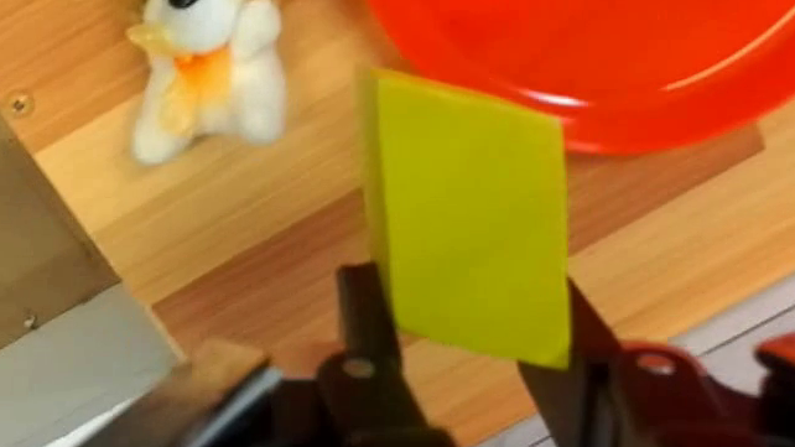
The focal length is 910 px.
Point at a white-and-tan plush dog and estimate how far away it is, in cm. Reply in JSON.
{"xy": [207, 47], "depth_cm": 22.6}
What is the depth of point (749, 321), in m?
0.309
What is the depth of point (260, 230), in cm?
28.2
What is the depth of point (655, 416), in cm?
11.6
